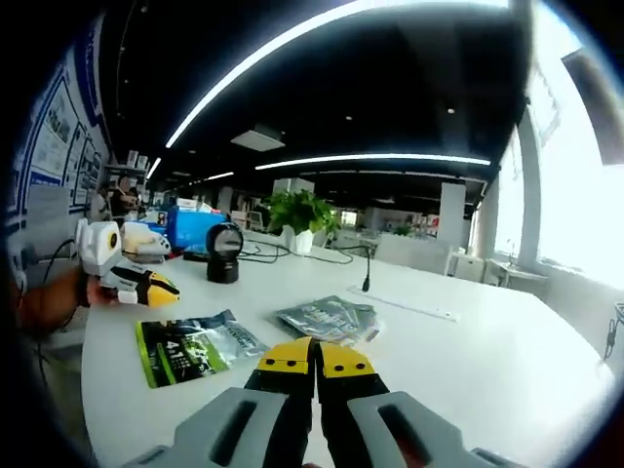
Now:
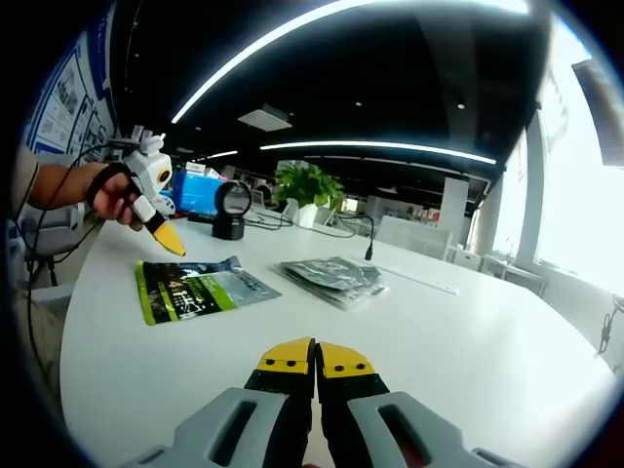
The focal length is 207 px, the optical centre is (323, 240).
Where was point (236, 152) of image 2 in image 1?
[232, 173]
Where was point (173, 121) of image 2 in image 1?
[166, 145]
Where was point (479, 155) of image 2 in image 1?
[473, 157]
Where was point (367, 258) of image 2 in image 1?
[364, 290]
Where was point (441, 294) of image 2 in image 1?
[439, 325]
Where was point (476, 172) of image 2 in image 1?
[471, 174]
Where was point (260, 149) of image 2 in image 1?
[256, 169]
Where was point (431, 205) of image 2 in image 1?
[430, 211]
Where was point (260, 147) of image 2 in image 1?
[255, 167]
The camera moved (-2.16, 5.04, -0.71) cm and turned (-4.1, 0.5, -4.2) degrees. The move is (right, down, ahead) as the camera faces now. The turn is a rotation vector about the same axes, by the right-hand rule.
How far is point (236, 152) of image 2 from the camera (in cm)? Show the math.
Same point in image 1: (232, 173)
Lens distortion: too large to triangulate
Depth ≈ 521.6 cm
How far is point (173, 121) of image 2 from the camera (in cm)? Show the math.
Same point in image 1: (166, 145)
Lens distortion: too large to triangulate
Depth ≈ 363.8 cm
